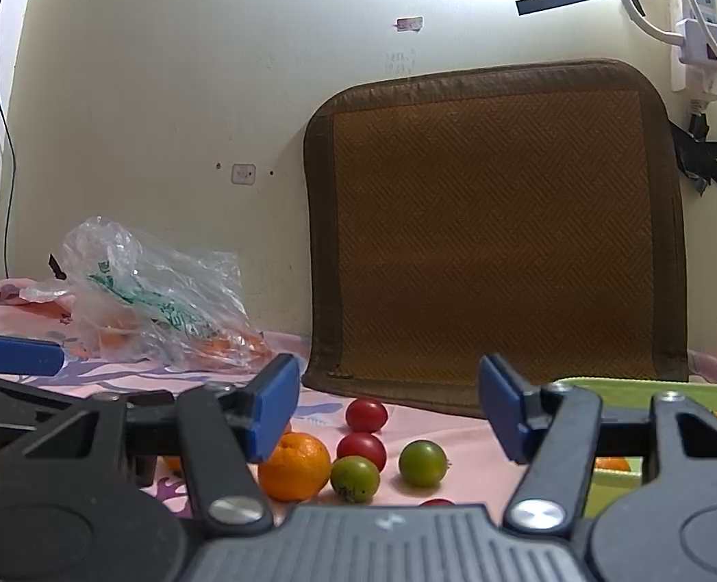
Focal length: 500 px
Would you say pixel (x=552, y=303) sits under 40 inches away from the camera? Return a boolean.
True
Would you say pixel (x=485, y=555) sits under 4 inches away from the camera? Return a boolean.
True
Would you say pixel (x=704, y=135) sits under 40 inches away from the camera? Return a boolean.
True
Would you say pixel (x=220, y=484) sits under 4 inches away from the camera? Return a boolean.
True
